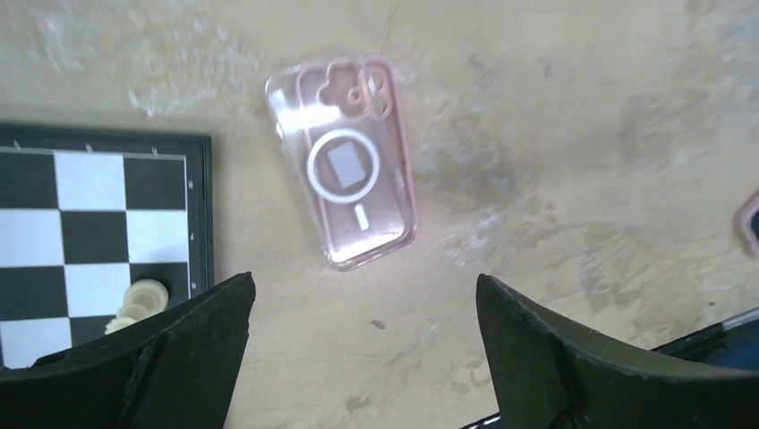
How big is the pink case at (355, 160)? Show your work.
Actual span ≈ 15.8 cm
Edges: (321, 61), (388, 252)
Apparent span = √((388 − 321)² + (252 − 61)²) = 202 px
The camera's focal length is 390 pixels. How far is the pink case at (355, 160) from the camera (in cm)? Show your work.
Distance from the camera = focal length × actual span ÷ apparent span = 390 × 15.8 ÷ 202 = 30.5 cm
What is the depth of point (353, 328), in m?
0.332
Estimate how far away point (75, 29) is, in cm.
23.7
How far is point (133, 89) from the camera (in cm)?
25.2
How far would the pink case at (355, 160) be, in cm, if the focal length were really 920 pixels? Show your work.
Distance from the camera = focal length × actual span ÷ apparent span = 920 × 15.8 ÷ 202 = 72.0 cm
